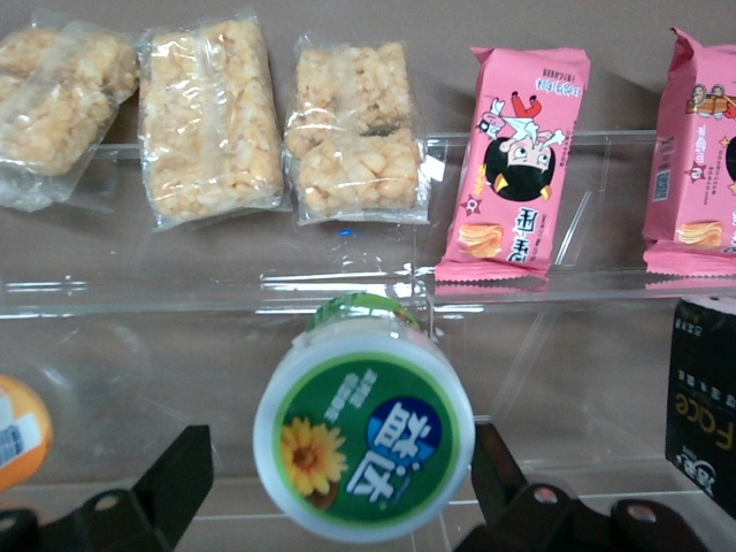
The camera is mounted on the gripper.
<question>Looking at this photo, would you say the spot at pixel (654, 196) is nearer to the camera than the spot at pixel (575, 178)?</question>
<answer>yep</answer>
<question>What's the depth of the spot at pixel (493, 189) in this frame? A rough figure will do.</question>
<answer>208 millimetres</answer>
<question>Find a bottle and give the pixel.</question>
<answer>(339, 466)</answer>
